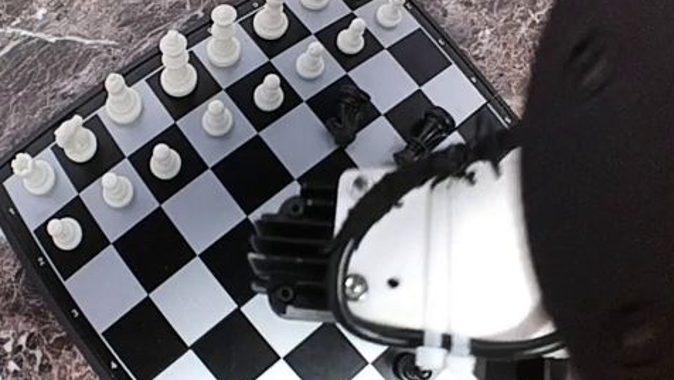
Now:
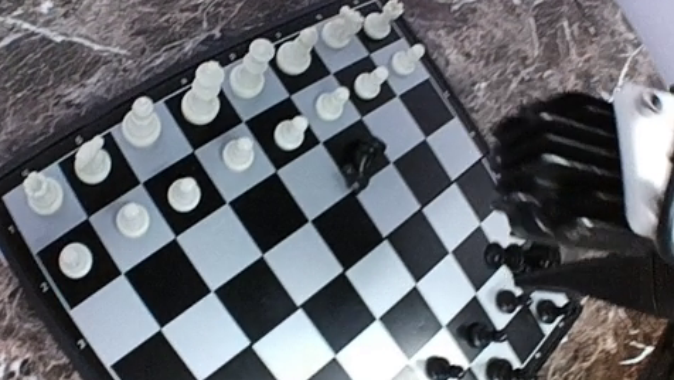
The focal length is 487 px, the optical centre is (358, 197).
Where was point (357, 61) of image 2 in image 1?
[339, 19]
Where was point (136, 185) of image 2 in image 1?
[122, 159]
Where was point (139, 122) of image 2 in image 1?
[115, 98]
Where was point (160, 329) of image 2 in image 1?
[148, 295]
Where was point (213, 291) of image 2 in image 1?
[198, 255]
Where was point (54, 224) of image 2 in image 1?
[48, 203]
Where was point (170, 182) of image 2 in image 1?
[151, 152]
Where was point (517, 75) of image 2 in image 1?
[527, 19]
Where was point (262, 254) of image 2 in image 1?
[246, 215]
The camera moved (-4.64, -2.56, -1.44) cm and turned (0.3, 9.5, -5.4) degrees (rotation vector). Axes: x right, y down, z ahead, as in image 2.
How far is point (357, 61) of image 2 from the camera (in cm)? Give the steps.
In image 1: (339, 19)
Lens distortion: too large to triangulate
Estimated depth ~ 29.0 cm
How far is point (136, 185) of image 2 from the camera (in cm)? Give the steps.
In image 1: (122, 159)
Lens distortion: too large to triangulate
Estimated depth ~ 22.0 cm
